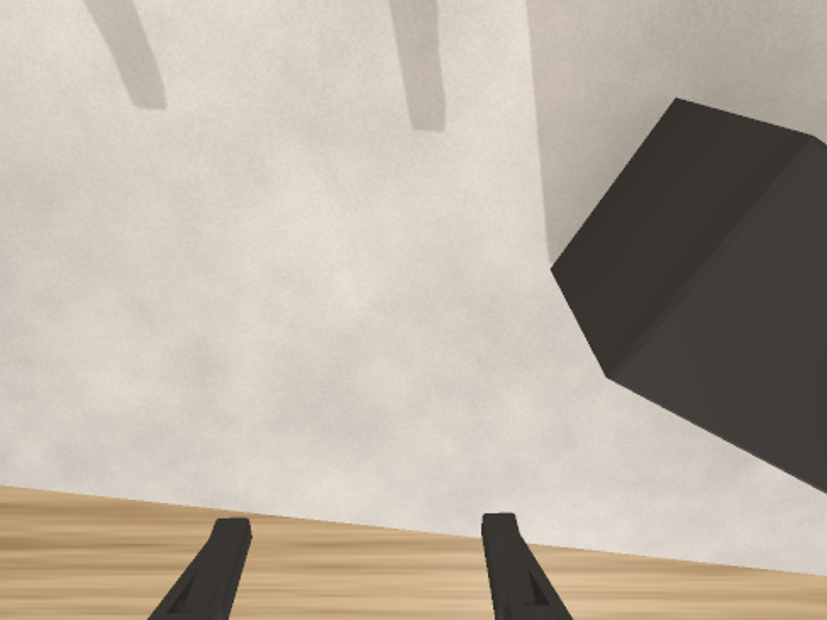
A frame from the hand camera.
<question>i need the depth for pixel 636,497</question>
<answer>Approx. 19.5 cm</answer>
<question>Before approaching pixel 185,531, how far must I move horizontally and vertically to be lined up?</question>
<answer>Left: 7.1 cm; down: 5.6 cm</answer>
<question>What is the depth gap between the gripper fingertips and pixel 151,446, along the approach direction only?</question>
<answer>Approx. 4.9 cm</answer>
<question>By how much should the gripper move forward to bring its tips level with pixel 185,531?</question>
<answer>Approx. 5.0 cm</answer>
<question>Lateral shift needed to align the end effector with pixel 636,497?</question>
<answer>Right: 9.0 cm</answer>
